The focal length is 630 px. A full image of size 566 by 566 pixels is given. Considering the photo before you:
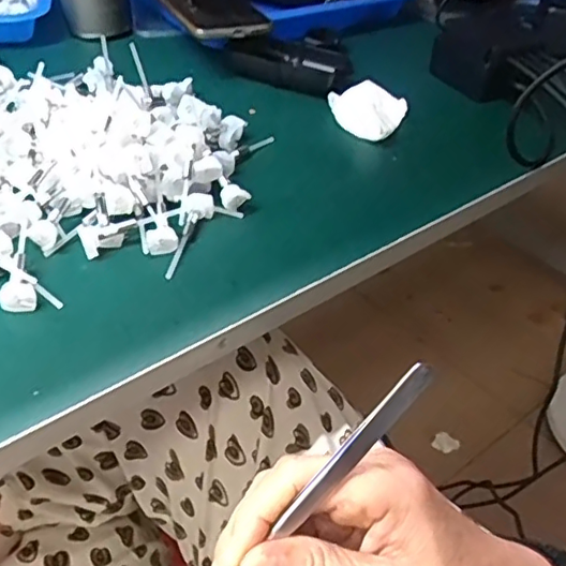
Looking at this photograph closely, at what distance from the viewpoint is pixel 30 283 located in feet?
1.137

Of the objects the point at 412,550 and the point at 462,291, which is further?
the point at 462,291

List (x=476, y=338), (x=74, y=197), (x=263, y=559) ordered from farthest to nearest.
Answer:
(x=476, y=338), (x=74, y=197), (x=263, y=559)

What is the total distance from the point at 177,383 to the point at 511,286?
107.1cm

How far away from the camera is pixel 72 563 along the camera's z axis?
0.456m

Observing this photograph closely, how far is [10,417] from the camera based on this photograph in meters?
0.295

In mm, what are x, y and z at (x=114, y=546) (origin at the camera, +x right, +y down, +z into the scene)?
(-129, 201, 478)

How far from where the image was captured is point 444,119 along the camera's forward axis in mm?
550

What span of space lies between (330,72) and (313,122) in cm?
5.3

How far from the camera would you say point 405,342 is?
1279 mm

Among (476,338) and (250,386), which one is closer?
(250,386)

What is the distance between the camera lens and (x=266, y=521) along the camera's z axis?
0.781 ft

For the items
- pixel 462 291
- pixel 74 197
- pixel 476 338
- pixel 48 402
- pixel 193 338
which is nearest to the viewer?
pixel 48 402

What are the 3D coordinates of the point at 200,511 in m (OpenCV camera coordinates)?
(-0.059, 0.164, 0.451)

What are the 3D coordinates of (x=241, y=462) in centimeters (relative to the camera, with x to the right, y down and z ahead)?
(-2.9, 12.5, 43.9)

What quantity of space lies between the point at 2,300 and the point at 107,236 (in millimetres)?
73

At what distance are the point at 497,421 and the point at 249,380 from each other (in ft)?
2.760

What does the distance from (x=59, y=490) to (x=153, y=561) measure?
0.346 feet

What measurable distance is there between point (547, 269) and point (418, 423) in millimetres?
463

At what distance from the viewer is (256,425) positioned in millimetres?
439

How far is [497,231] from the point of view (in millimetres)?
1361

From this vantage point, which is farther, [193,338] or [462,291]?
[462,291]

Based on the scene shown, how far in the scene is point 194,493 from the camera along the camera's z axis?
0.451 m
